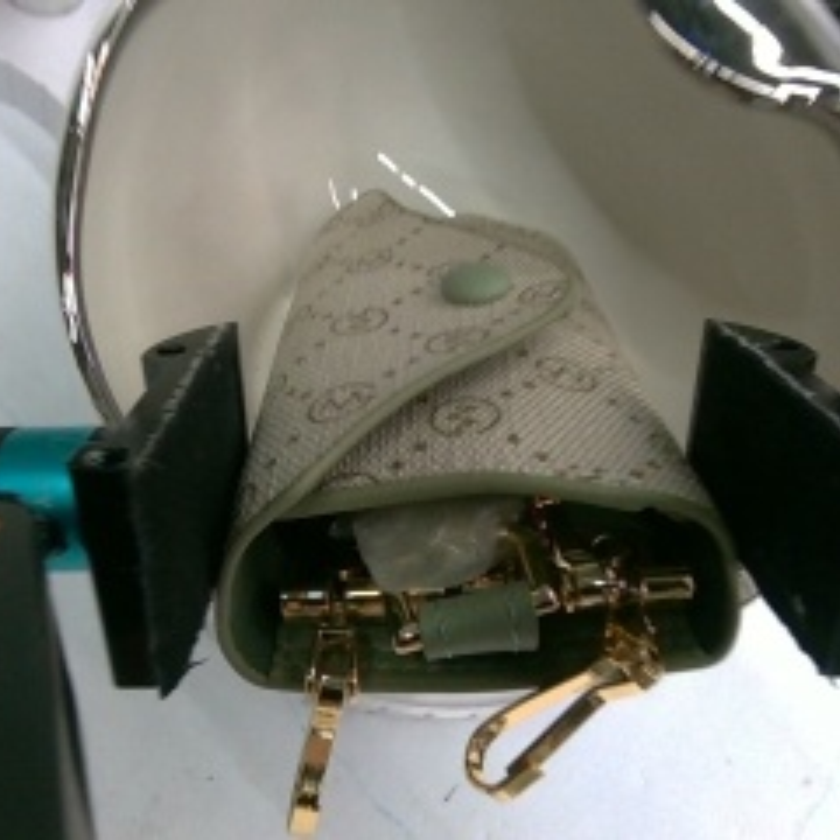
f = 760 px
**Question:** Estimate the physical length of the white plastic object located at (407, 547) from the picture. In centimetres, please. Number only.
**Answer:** 1.8

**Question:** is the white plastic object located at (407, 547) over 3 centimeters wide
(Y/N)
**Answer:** N

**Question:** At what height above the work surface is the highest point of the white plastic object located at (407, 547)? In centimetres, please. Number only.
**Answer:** 8.3

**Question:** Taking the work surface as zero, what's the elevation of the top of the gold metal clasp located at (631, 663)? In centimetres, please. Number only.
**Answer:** 8.2

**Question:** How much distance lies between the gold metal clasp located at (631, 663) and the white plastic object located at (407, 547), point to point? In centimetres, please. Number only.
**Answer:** 3.4

